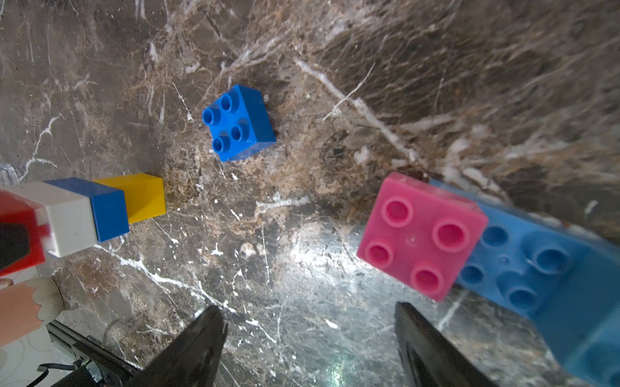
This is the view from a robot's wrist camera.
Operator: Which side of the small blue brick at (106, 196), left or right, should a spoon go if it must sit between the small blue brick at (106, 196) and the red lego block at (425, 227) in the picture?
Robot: Right
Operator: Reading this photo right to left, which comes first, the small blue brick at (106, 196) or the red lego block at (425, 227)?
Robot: The red lego block
